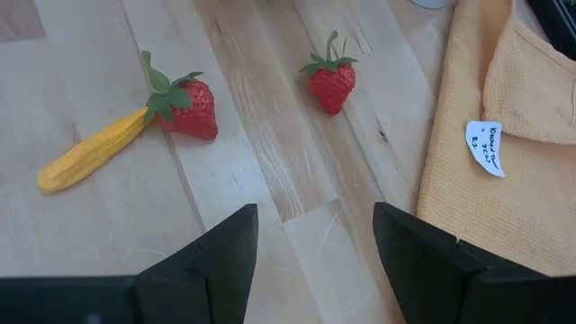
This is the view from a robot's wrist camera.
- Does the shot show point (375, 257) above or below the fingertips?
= below
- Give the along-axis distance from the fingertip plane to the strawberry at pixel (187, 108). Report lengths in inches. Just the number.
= 2.1
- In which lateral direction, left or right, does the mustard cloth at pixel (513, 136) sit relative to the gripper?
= right
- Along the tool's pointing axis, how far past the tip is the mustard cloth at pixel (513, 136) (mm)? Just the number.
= 158
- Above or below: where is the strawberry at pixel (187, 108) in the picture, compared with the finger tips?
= above
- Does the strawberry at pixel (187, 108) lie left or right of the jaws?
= left
